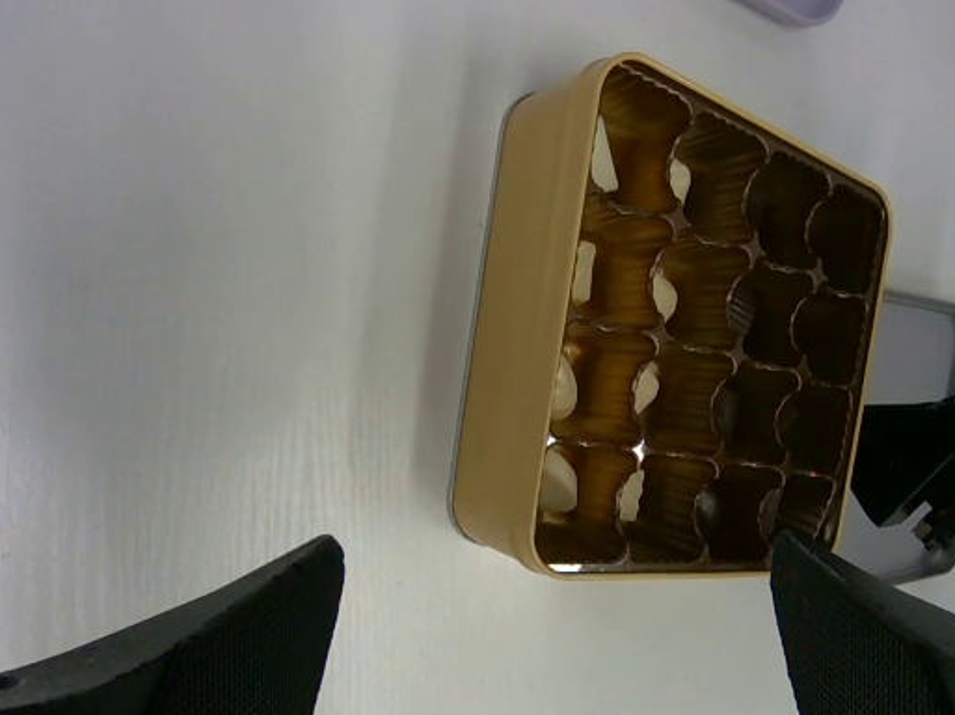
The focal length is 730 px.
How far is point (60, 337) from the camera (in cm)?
20.6
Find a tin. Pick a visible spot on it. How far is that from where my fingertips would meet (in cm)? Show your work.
Where the fingertips would meet: at (549, 541), depth: about 14.9 cm
Tin: at (511, 336), depth: about 26.1 cm
Ahead = object depth - fingertip depth = 26.1 - 14.9 = 11.2 cm
Right of the fingertips: about -1.5 cm
Down from the fingertips: about -5.9 cm
Distance = sqrt(ahead^2 + right^2 + down^2) = sqrt(11.2^2 + (-1.5)^2 + (-5.9)^2) = 12.7 cm
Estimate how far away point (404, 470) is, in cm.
27.4
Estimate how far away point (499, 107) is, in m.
0.276
